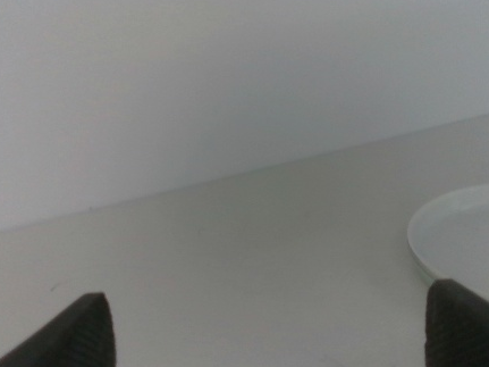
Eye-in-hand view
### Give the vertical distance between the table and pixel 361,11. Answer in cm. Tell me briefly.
Relative to the table, the height of pixel 361,11 is 19.0 cm.

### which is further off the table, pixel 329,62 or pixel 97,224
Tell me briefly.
Of pixel 329,62 and pixel 97,224, pixel 329,62 is higher.

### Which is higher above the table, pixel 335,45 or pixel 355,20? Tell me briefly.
The one that's higher is pixel 355,20.

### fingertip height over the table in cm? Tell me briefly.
The fingertips are 19.7 cm off the table.

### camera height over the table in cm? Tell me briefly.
The lens's height over the table is 27.6 cm.

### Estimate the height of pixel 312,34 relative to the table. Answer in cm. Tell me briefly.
Relative to the table, the height of pixel 312,34 is 17.3 cm.

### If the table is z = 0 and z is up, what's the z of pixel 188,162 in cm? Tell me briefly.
Relative to the table, the height of pixel 188,162 is 3.7 cm.

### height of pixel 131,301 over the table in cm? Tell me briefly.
Pixel 131,301 is 0.0 cm above the table.

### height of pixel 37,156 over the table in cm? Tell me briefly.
Measured up from the table, pixel 37,156 is at 8.4 cm.

